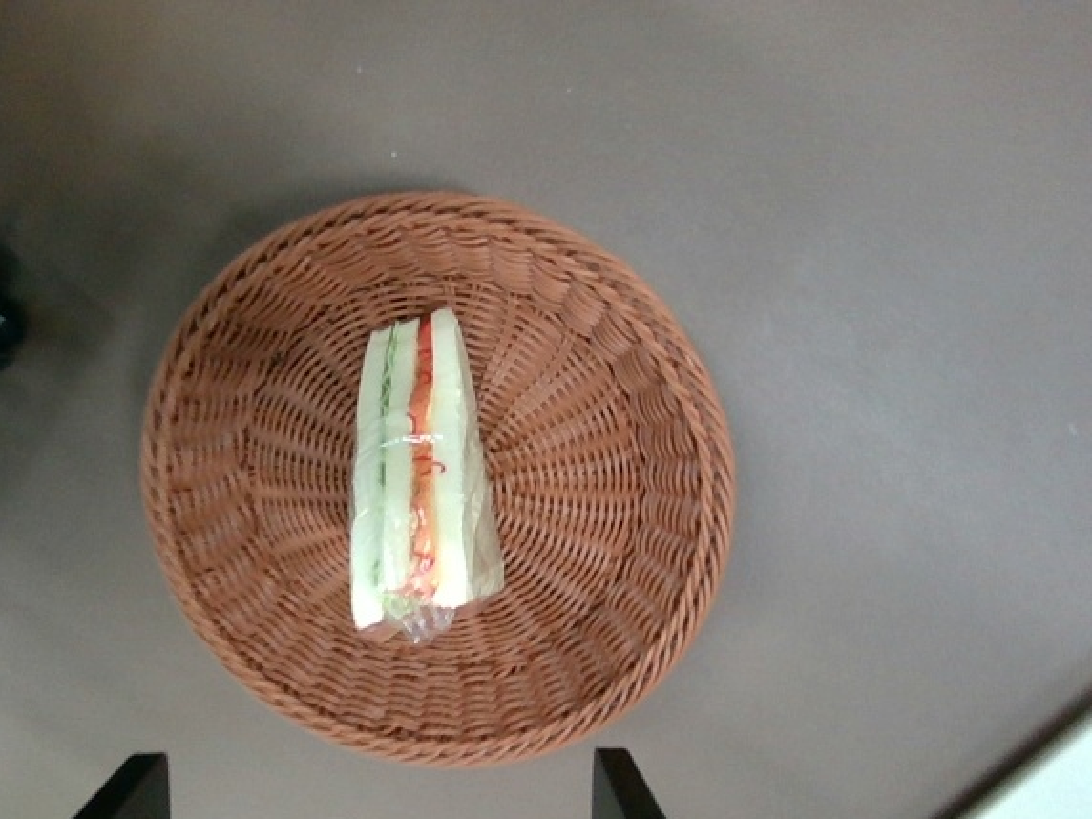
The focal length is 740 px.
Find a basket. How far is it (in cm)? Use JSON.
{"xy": [606, 440], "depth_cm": 38.5}
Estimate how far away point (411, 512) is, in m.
0.307
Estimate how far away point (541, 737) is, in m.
0.386
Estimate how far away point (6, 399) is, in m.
0.428
